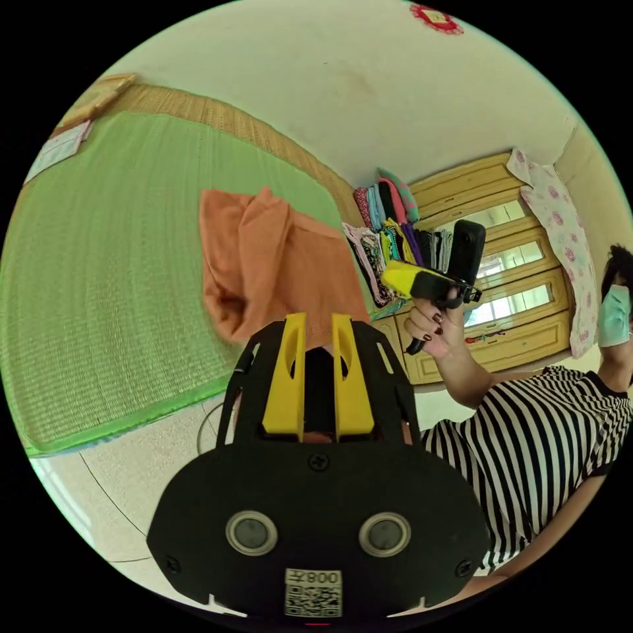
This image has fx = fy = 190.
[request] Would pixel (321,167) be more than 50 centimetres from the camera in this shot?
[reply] Yep.
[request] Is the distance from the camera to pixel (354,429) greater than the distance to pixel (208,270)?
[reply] Nope.
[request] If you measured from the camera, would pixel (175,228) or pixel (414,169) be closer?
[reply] Pixel (175,228).
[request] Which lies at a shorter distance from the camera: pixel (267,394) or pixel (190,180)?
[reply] Pixel (267,394).
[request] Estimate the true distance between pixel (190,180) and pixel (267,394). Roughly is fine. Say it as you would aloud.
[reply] Fifty centimetres.
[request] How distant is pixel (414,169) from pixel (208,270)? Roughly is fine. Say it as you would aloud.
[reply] One hundred eighty-one centimetres.
